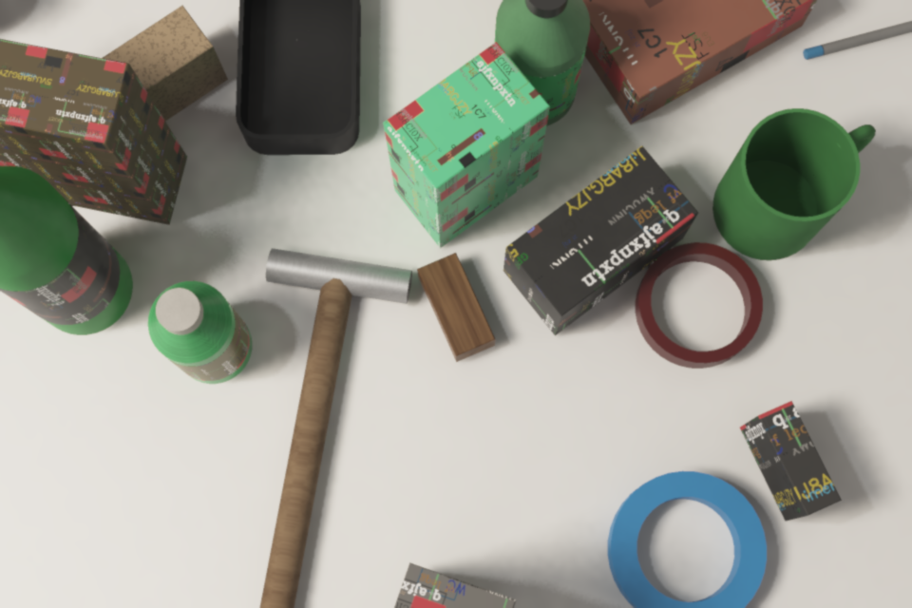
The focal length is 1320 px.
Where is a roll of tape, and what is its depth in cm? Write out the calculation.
Position in the image: (707, 495)
Edge pixels: (608, 539), (765, 539)
Size in the image = 765 - 608 = 157 px
True size ≈ 11.5 cm
Distance from the camera = focal length · true size / size in the image = 1320 · 11.5 / 157 = 96.7 cm
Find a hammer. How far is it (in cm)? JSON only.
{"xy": [316, 395], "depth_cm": 99.0}
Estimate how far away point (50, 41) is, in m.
1.08
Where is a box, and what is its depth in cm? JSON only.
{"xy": [466, 143], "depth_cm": 89.6}
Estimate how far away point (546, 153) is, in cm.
105.7
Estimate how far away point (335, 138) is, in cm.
102.3
